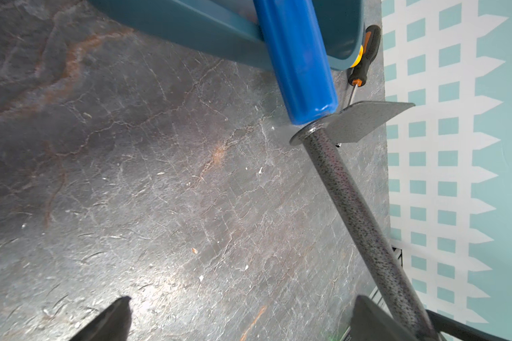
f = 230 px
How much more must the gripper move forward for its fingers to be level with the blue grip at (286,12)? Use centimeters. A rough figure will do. 7
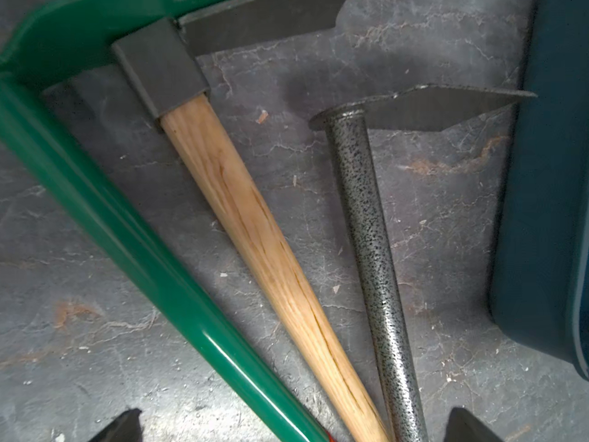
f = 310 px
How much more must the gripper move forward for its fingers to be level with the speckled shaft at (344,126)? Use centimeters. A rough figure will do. 11
